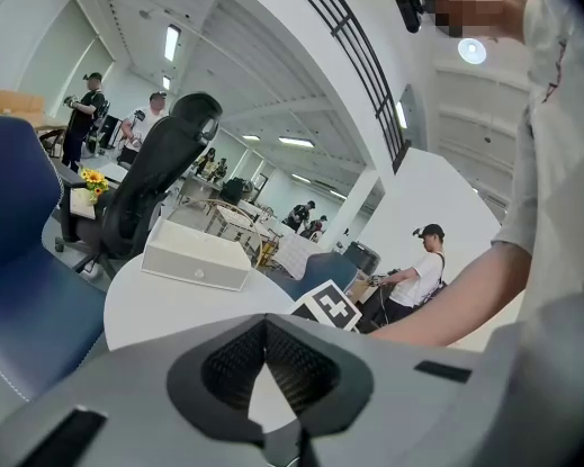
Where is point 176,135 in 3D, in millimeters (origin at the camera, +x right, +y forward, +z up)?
(-395, 461, 350)

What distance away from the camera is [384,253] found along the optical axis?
3334 mm

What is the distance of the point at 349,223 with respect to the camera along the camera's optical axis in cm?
317.1

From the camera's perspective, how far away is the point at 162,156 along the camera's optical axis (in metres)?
0.484

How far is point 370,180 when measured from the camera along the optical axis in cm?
299.5

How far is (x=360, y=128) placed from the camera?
2.139 m

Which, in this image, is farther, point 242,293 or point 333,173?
point 333,173

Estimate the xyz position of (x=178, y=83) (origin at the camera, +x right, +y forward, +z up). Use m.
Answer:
(-2.912, 3.053, 4.141)

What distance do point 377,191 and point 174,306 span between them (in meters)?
4.488

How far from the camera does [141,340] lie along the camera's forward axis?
0.530 feet

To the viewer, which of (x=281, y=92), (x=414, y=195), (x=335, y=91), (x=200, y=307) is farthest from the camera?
(x=414, y=195)

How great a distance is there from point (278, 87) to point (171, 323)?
11.171 feet

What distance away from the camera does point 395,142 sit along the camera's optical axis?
3298mm

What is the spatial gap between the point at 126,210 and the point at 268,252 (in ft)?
8.701

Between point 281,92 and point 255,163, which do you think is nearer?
point 281,92

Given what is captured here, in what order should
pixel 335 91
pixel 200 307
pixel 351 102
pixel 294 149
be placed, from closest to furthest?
pixel 200 307, pixel 335 91, pixel 351 102, pixel 294 149

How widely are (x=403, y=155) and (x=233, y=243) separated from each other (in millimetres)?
4554

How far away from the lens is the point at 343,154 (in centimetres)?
370.1

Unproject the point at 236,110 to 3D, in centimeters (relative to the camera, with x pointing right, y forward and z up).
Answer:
(-145.5, 401.9, 350.6)

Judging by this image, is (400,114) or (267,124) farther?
(267,124)

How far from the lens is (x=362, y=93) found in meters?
1.847

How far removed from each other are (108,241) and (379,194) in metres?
4.656

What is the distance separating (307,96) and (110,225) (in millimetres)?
3025
